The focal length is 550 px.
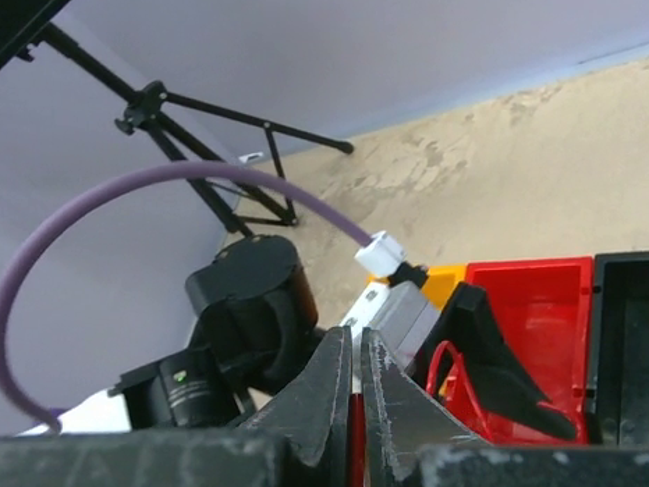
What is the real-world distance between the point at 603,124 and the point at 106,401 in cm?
57.6

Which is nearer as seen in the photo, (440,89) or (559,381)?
(559,381)

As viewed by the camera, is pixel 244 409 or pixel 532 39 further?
pixel 532 39

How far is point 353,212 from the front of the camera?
31.55 inches

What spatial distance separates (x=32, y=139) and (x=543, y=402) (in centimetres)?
77.2

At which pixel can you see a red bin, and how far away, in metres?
(534,336), 0.533 metres

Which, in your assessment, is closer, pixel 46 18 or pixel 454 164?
pixel 46 18

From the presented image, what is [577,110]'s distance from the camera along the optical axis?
0.642 meters

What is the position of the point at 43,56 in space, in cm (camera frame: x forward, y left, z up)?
(84.0, 40.8, 27.3)

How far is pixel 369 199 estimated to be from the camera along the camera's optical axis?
31.23 inches

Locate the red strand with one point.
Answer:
(355, 468)

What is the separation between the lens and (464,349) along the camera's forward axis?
0.341 metres

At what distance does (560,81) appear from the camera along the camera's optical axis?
680 millimetres

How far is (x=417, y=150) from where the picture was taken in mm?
781

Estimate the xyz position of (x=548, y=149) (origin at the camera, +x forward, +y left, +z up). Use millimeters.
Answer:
(640, -266, 112)

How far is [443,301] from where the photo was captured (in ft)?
1.941

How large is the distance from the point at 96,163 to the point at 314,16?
40.4 centimetres

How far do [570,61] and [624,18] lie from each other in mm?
76

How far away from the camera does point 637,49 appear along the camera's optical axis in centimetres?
63.2
